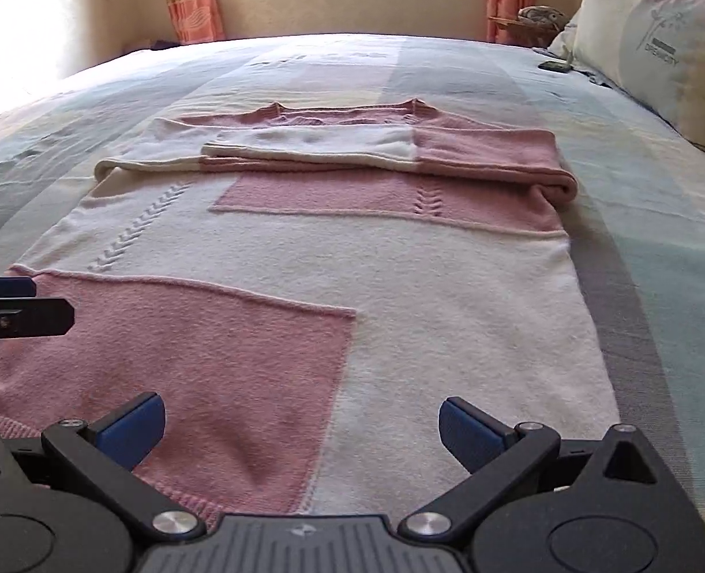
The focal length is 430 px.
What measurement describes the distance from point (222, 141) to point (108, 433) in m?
0.40

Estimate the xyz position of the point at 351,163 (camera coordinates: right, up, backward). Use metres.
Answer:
(0.000, 0.112, -0.383)

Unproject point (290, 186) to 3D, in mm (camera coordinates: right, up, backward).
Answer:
(-53, 88, -370)

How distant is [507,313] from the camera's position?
24.1cm

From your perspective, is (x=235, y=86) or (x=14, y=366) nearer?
(x=14, y=366)

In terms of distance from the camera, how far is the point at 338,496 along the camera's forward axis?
159mm

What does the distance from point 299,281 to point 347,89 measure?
0.49 meters

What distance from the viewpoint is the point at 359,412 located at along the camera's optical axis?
0.19 meters

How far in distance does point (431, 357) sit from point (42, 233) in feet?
1.18

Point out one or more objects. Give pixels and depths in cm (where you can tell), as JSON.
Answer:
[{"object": "bed", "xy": [693, 226]}, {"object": "sweater", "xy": [376, 272], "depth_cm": 27.0}]

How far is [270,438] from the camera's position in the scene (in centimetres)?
18.2

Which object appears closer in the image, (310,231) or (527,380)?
(527,380)

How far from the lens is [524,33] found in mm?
1560

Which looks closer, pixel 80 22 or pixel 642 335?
pixel 642 335

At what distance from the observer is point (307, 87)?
66.1 cm

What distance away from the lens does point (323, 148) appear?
1.369 feet

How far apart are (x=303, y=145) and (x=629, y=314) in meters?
0.34

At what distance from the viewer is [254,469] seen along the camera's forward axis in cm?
17.0
